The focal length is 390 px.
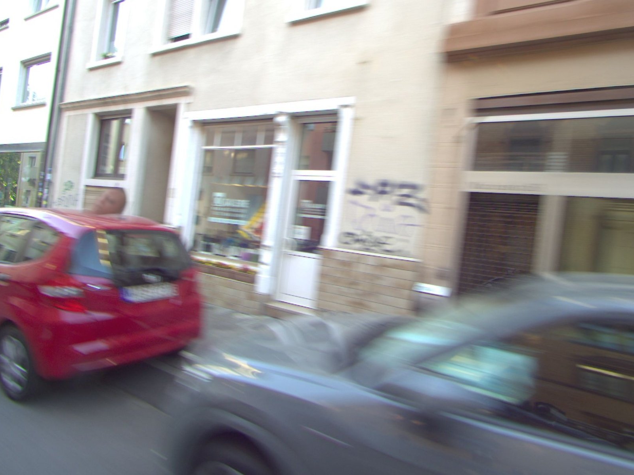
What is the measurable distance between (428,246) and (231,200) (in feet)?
17.8

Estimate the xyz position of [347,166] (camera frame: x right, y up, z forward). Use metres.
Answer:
(0.46, 1.02, 5.88)

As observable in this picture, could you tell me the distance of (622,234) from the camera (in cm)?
436

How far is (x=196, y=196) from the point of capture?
794 centimetres

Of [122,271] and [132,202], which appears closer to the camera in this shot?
[122,271]

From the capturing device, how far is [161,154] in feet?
30.0

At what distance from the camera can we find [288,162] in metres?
6.70

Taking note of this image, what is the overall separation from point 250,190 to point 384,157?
4.97m

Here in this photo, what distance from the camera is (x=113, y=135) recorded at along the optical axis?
34.1 feet

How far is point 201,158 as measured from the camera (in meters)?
7.93

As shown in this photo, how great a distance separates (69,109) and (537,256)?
11.3 meters

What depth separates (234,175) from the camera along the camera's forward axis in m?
9.28

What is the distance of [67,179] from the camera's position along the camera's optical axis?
10.3 m

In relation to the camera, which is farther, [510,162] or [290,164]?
[290,164]

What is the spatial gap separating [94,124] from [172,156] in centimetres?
234

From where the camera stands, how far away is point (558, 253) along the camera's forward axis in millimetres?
4451

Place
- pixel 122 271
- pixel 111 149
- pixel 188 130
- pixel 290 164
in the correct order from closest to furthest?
pixel 122 271, pixel 290 164, pixel 188 130, pixel 111 149

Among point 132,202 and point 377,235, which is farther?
point 132,202

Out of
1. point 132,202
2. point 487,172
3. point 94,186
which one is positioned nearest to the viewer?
point 487,172

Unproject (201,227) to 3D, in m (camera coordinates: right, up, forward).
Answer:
(-2.47, 0.21, 8.39)

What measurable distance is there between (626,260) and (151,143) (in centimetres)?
881

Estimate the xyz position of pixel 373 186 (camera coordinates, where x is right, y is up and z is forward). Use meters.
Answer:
(0.82, 0.70, 5.62)

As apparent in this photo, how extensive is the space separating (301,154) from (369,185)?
182 centimetres
